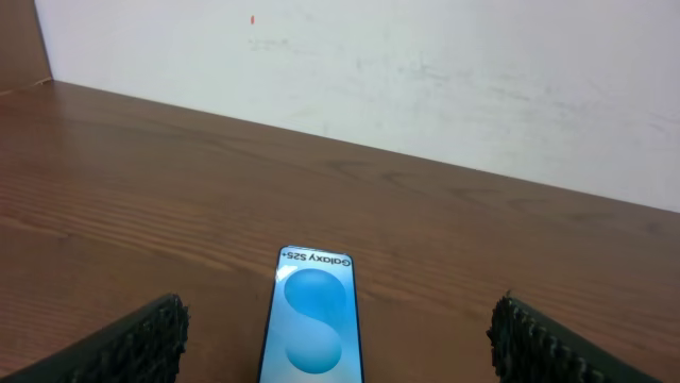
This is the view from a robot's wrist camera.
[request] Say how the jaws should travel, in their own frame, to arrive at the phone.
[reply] left 2.2 centimetres, then down 14.8 centimetres, then forward 11.9 centimetres
